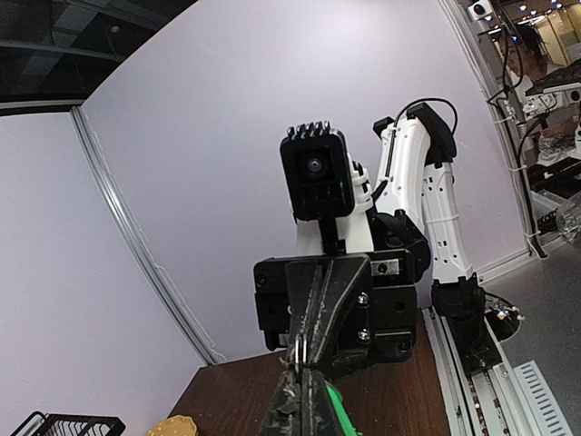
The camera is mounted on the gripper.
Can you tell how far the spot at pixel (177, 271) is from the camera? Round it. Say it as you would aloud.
Eighty-six centimetres

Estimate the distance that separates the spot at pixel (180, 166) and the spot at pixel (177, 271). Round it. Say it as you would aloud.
Thirty-one centimetres

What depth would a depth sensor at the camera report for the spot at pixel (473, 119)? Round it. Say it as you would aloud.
Fifty-seven centimetres

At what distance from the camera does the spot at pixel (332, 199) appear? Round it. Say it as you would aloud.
Sixteen centimetres

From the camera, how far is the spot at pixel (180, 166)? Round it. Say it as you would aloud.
Seventy-five centimetres

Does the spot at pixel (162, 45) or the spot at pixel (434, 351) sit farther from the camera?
The spot at pixel (162, 45)

